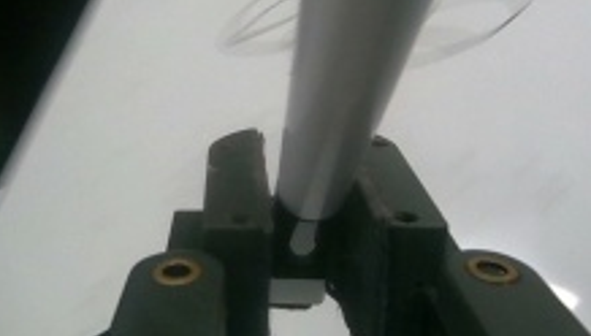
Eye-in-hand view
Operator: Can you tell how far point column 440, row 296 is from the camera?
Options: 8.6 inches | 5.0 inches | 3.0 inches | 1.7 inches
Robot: 3.0 inches
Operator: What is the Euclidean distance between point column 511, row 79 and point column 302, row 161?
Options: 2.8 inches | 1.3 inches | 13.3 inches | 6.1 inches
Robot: 6.1 inches
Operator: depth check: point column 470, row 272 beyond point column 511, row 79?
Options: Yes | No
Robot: No
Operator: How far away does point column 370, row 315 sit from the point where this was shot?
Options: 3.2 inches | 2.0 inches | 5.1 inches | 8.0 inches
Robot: 3.2 inches
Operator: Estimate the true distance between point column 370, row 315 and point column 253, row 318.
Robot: 0.6 inches.
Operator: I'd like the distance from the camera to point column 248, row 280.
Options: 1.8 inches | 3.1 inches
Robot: 3.1 inches
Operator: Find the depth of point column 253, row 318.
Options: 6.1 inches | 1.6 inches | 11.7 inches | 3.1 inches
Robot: 3.1 inches
